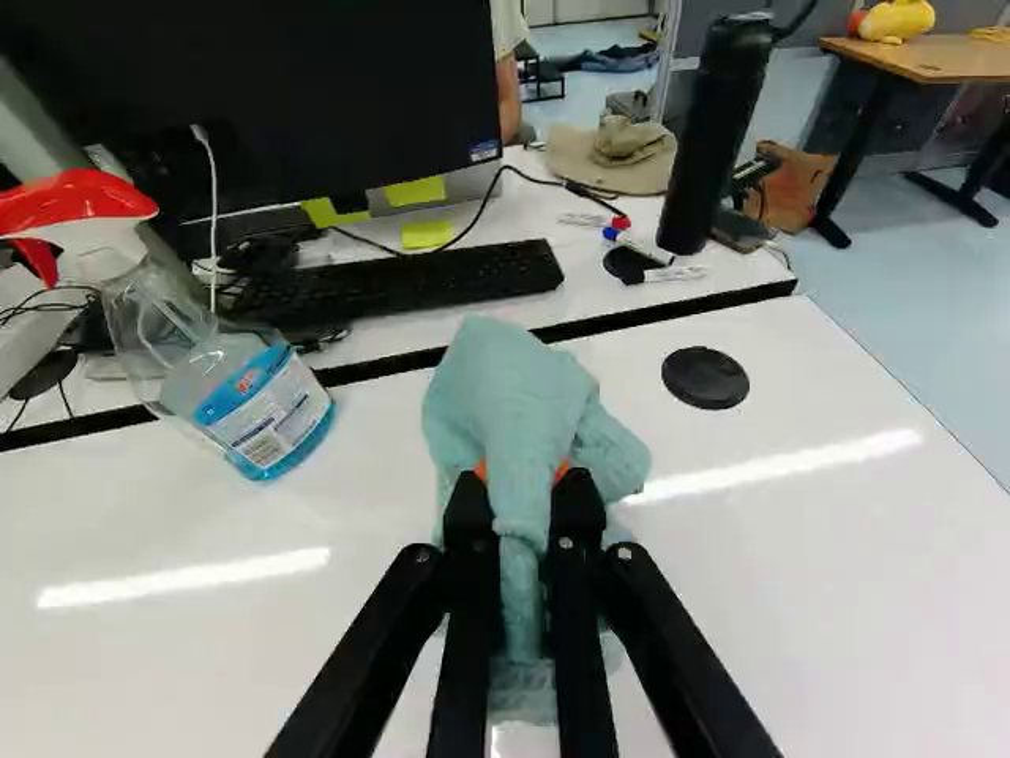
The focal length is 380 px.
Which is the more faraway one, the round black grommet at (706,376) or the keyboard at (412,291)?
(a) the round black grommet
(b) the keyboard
b
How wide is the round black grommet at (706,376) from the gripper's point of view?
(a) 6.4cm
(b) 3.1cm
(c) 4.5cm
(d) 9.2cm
d
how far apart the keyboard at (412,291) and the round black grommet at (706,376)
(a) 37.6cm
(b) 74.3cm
a
